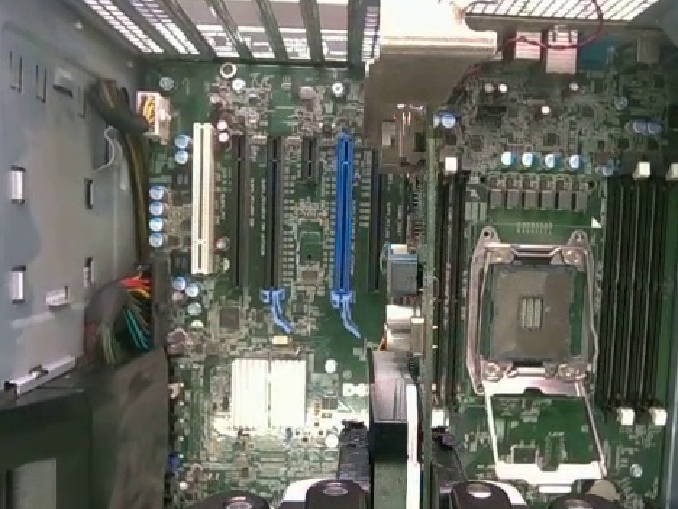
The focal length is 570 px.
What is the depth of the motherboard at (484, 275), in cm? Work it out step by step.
Real size: about 30.4 cm
Endpoints: (172, 271), (671, 278)
Size in pixels = sqrt((671 - 172)^2 + (278 - 271)^2) = 499 px
Depth = focal length * real size / size in pixels = 570 * 30.4 / 499 = 34.7 cm
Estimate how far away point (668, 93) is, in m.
0.344
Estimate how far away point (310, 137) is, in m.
0.334
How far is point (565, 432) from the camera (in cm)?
35.6
